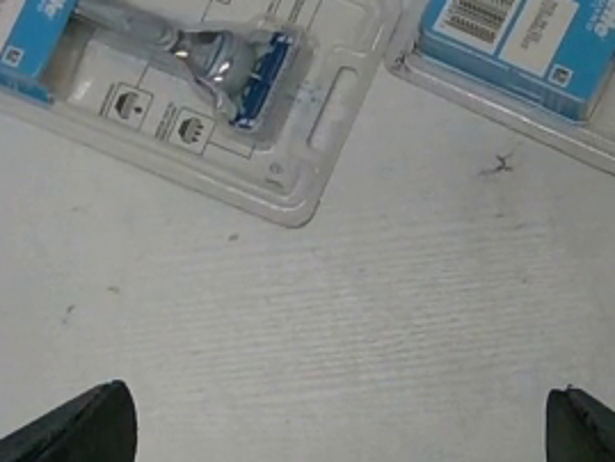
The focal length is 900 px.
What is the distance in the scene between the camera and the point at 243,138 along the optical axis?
35.9 cm

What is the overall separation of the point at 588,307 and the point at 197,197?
0.513ft

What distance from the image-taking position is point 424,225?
34.3cm

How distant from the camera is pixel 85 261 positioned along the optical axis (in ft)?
1.191

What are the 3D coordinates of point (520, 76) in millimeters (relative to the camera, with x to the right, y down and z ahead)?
(78, -56, 327)

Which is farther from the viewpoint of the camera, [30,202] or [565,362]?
[30,202]

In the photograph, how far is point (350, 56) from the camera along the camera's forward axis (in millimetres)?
360

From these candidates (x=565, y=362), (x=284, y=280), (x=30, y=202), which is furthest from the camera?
(x=30, y=202)

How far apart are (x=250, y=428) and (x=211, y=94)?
0.129 metres

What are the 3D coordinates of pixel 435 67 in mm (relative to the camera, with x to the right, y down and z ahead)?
(50, -63, 353)

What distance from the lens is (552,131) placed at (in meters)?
0.341

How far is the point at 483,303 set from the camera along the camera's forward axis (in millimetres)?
334

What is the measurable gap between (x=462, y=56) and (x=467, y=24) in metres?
0.012

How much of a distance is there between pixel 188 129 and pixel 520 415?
169 millimetres

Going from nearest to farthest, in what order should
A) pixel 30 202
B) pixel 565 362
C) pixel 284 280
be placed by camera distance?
pixel 565 362, pixel 284 280, pixel 30 202

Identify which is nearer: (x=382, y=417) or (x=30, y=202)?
(x=382, y=417)

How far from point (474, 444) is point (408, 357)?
0.040 metres

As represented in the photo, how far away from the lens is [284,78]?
0.358 m

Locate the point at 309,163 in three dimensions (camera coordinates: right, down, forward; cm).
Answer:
(0.1, -2.6, 35.4)

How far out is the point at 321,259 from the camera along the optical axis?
1.140 feet

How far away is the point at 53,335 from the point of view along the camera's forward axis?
0.360 metres
